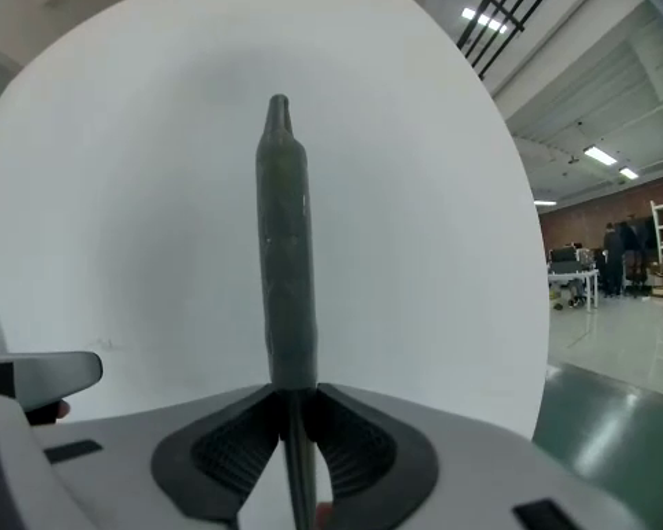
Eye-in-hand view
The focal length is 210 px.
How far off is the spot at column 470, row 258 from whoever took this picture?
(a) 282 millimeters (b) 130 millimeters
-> a
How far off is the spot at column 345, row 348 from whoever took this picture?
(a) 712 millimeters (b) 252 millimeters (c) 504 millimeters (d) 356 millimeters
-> b
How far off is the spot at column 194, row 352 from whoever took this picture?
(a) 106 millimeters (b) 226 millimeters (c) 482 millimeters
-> b
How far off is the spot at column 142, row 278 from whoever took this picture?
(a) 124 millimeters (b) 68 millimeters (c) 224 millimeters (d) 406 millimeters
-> c
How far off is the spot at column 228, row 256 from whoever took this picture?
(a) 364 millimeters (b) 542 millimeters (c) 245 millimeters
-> c
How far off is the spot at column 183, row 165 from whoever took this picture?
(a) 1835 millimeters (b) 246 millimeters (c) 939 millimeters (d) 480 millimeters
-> b
